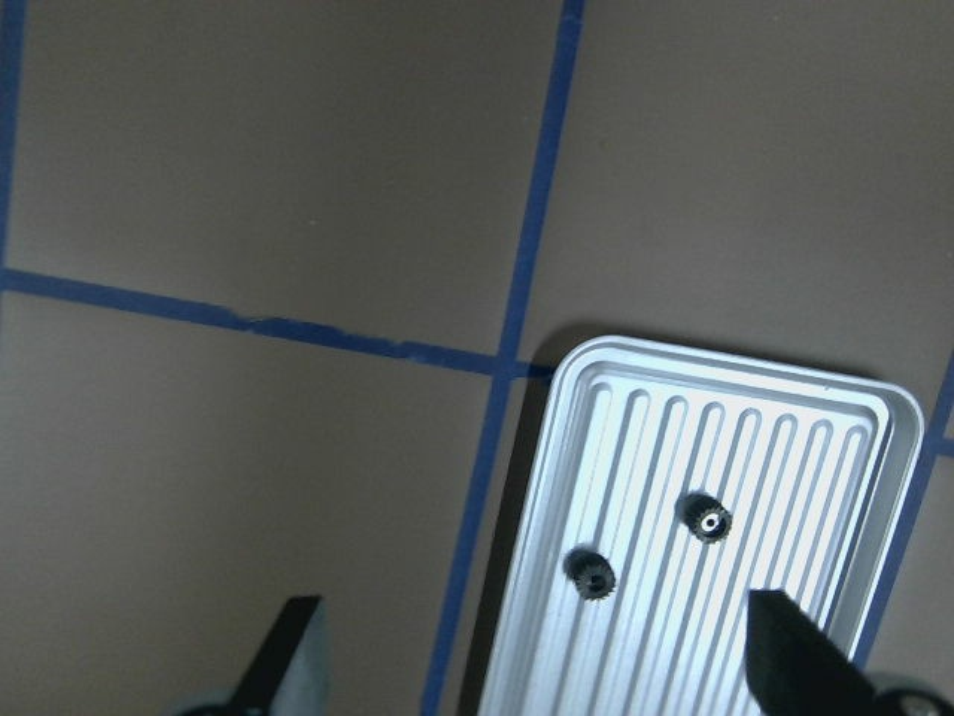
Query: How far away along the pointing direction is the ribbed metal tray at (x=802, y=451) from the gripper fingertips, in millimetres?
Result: Approximately 205mm
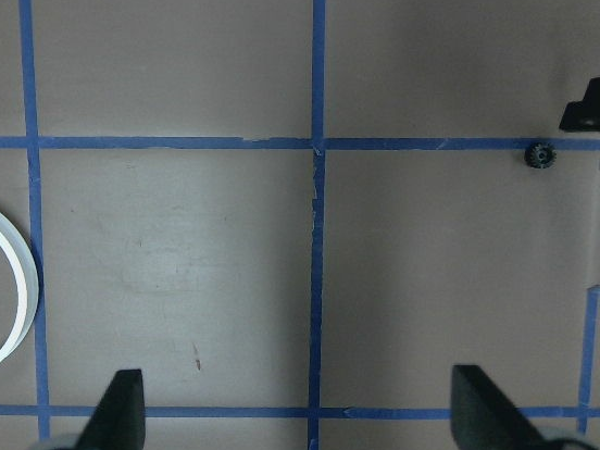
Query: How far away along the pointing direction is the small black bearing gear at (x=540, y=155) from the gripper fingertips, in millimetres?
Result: Approximately 267mm
